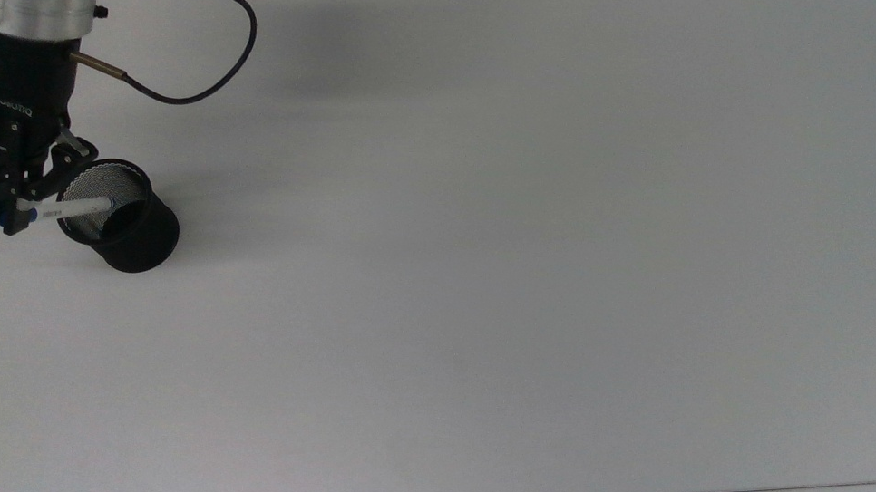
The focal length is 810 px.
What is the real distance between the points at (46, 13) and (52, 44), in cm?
5.1
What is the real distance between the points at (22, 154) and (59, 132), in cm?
3.5
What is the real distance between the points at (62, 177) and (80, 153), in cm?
2.3
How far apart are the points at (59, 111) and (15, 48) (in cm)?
6.1
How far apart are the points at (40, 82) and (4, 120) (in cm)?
5.8
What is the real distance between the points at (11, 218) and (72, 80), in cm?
13.1
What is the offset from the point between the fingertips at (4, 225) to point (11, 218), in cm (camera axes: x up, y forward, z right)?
0.6, -1.7, 1.6
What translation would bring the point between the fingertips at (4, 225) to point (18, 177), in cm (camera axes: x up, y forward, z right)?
4.0, -3.4, 3.2
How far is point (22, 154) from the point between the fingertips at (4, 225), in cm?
8.4
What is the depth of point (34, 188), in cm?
63.4
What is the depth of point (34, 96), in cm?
59.3
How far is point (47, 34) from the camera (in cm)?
57.1
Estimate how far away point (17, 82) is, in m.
0.58
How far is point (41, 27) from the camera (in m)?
0.57
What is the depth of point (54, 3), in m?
0.56
